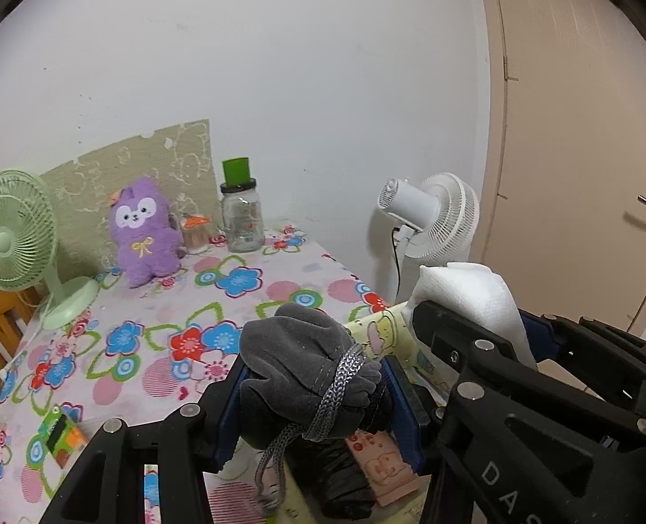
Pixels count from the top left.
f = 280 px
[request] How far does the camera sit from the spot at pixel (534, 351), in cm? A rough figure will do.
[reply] 9 cm
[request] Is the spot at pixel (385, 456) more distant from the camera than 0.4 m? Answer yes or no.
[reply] no
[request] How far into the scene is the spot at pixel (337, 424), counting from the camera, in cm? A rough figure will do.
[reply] 9 cm
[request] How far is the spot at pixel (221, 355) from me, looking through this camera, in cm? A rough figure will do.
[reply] 31 cm
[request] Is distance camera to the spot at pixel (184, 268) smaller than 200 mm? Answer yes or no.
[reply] no
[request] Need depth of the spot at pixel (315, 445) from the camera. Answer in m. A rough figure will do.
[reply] 0.18 m
